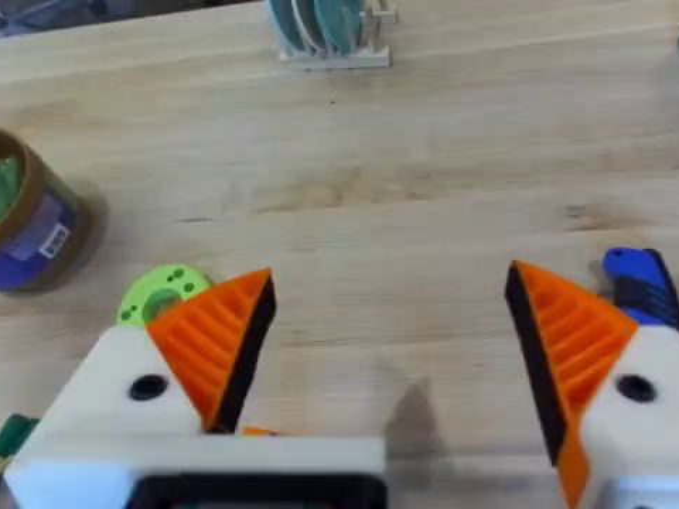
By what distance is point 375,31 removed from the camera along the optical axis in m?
0.584

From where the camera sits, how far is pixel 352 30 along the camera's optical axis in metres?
0.547

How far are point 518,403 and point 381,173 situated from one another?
247 mm

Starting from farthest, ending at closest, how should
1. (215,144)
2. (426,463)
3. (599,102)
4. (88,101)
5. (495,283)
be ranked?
(88,101) > (215,144) > (599,102) > (495,283) > (426,463)

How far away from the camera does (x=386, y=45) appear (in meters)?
0.560

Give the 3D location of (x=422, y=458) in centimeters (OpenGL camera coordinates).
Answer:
(6.3, -15.5, -39.1)

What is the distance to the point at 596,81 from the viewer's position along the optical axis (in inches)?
19.69

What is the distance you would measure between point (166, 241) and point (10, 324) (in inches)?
6.55

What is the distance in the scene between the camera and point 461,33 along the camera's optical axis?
1.853ft

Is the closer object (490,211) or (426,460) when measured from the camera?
(426,460)

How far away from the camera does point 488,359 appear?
0.410 meters

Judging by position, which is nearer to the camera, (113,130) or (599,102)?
(599,102)

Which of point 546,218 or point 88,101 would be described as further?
point 88,101

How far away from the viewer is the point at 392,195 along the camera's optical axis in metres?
0.494

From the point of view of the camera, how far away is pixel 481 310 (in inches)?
16.87

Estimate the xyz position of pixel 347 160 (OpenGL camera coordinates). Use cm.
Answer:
(0.8, 9.5, -52.3)

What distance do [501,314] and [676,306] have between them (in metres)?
0.128

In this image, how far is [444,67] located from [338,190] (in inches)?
7.24

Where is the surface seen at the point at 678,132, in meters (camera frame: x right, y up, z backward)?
(0.314, 0.114, -0.457)

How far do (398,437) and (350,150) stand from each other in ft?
0.922

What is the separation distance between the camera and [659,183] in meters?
0.441

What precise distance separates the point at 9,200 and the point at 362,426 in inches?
14.30

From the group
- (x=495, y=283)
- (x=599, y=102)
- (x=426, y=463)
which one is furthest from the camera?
(x=599, y=102)
